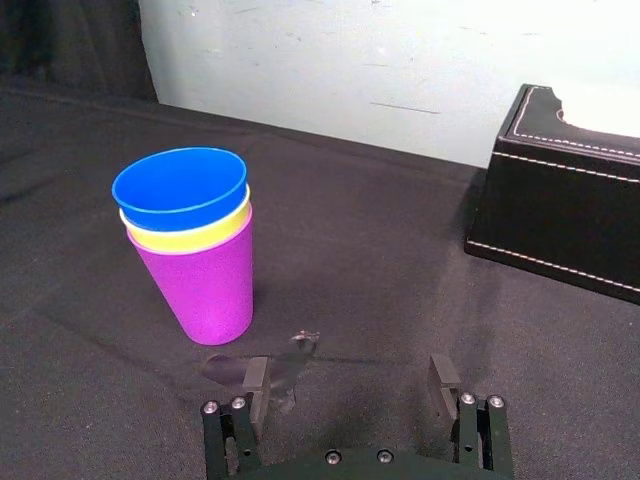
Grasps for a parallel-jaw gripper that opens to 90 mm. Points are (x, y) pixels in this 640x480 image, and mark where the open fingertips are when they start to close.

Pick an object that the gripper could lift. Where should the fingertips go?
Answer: [[107, 246], [271, 209]]

